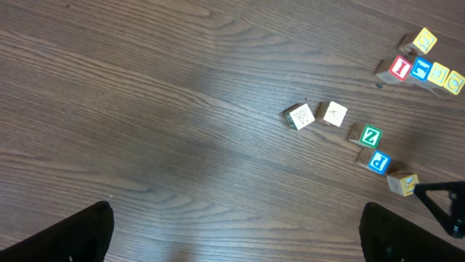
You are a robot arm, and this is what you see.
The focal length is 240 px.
1. Measure how far the yellow block at (425,41) is from the gripper's fingertips.
A. 824 mm
B. 431 mm
B.
